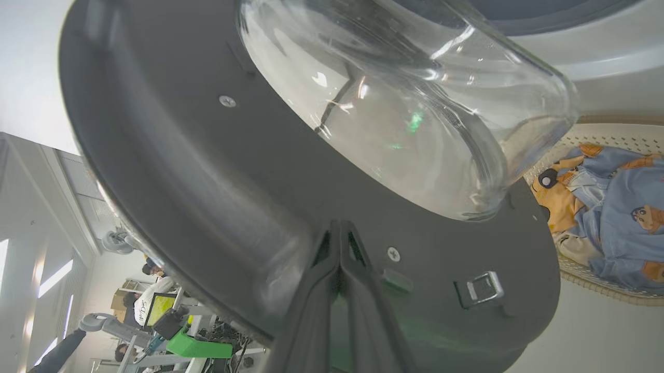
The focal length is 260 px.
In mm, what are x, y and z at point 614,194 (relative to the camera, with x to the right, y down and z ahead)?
(421, 13, 356)

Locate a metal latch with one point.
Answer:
[479, 289]

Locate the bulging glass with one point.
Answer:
(405, 113)

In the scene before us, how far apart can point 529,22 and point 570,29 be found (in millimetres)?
48

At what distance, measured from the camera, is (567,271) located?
34.6 centimetres

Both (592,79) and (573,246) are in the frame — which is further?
(573,246)

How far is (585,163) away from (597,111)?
0.11 meters

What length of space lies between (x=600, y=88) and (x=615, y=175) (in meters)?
0.15

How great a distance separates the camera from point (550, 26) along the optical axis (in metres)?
0.28

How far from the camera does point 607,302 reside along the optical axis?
371 mm

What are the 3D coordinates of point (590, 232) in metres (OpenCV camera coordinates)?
(0.413, 0.075, 0.386)

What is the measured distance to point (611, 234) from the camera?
1.141 ft

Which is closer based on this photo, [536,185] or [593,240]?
[593,240]

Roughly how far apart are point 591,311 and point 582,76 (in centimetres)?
36.2

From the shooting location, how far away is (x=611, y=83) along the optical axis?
287mm

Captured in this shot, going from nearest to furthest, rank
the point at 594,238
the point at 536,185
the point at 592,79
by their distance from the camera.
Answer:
1. the point at 592,79
2. the point at 594,238
3. the point at 536,185

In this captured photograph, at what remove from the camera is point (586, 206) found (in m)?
0.40

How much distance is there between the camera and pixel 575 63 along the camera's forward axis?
11.85 inches

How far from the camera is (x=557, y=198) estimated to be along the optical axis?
0.43 m
